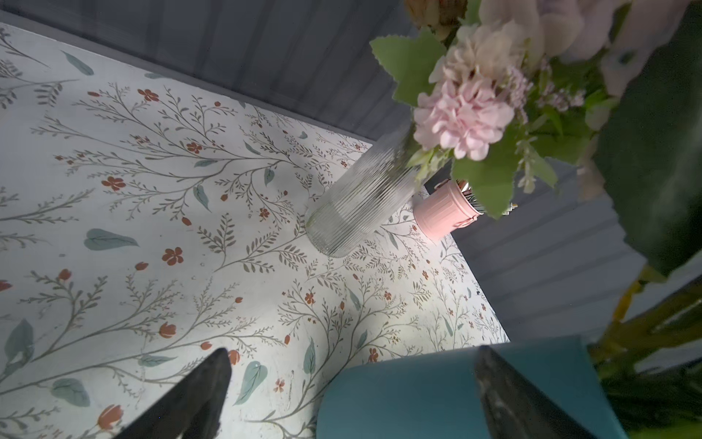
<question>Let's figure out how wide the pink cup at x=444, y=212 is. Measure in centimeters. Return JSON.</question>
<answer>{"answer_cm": 10.9}</answer>
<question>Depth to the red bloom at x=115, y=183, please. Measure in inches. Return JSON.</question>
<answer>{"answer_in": 8.7}</answer>
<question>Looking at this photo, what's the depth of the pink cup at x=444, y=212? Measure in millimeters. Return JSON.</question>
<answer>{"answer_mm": 505}</answer>
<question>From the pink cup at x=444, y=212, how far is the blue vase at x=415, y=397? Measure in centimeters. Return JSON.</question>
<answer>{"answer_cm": 38.9}</answer>
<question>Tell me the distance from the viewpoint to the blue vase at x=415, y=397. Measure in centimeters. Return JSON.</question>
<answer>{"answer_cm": 16.9}</answer>
